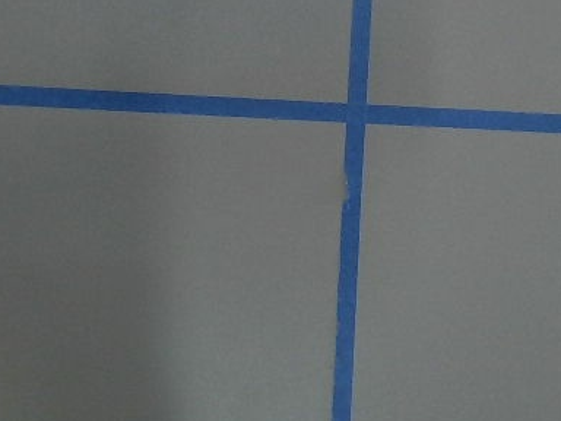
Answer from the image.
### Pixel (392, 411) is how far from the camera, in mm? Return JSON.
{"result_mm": 356}

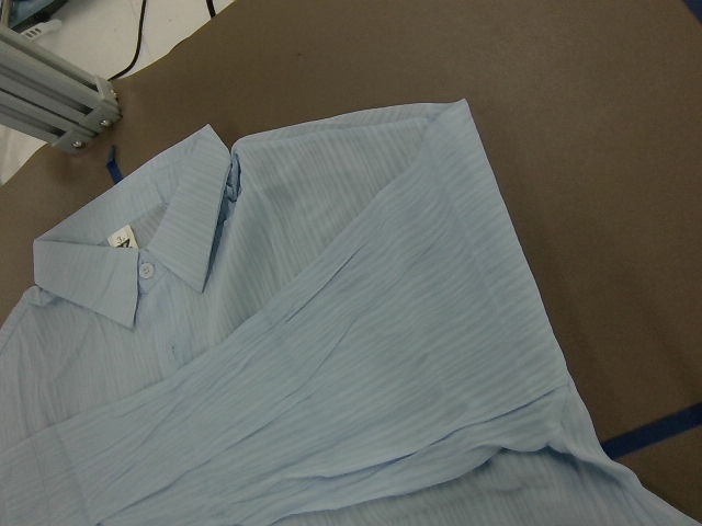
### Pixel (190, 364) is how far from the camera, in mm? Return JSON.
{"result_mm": 365}

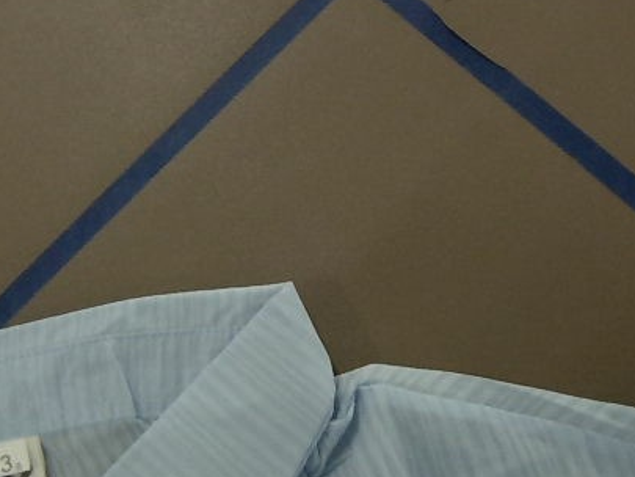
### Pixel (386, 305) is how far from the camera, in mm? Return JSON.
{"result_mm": 255}

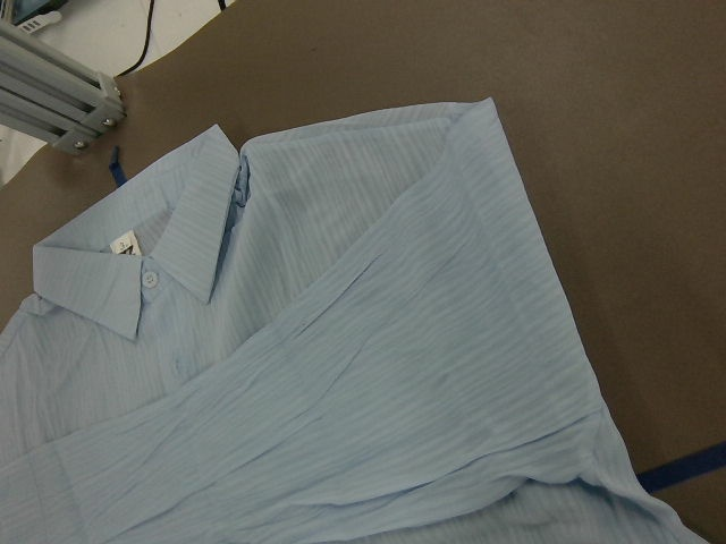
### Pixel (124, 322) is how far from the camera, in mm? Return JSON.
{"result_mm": 388}

